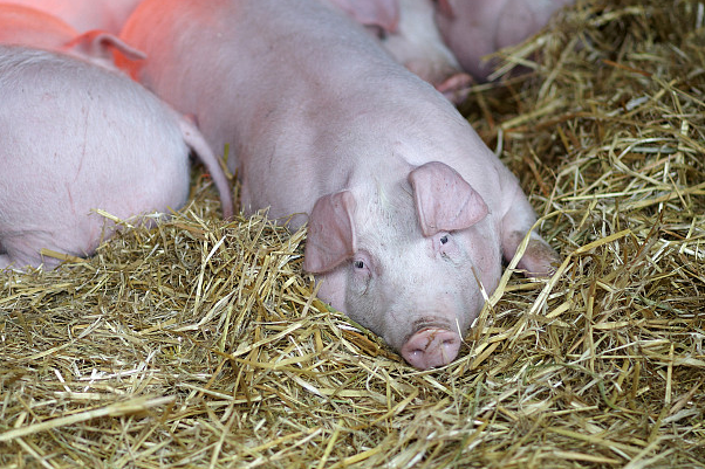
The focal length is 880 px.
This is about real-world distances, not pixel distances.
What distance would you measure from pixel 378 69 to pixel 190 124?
2.01 feet

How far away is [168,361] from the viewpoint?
2064 mm

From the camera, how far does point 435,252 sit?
212 cm

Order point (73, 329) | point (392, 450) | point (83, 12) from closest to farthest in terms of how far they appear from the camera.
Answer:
point (392, 450)
point (73, 329)
point (83, 12)

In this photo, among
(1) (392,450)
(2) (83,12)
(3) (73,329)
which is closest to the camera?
(1) (392,450)

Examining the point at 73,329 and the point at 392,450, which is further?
the point at 73,329

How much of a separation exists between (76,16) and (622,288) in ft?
7.23

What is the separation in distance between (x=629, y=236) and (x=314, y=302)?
0.90m

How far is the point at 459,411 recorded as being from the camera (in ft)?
6.31

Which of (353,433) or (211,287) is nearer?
(353,433)

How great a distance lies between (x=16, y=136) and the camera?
2358 mm

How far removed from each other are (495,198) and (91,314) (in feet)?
3.60

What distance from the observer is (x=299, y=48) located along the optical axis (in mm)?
2659

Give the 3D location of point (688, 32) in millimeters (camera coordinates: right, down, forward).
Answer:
(1251, -755, 3292)

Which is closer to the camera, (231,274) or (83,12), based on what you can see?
(231,274)

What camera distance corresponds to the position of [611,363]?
2.06 meters

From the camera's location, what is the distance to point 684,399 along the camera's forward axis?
1940 mm

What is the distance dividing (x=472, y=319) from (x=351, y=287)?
0.31 m

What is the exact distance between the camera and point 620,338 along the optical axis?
2.10 meters

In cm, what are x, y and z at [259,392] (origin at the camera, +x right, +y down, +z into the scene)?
(-21, 36, 197)

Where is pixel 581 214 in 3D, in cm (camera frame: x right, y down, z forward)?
(67, -6, 257)

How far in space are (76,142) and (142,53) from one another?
21.8 inches

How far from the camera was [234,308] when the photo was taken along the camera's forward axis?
218 centimetres
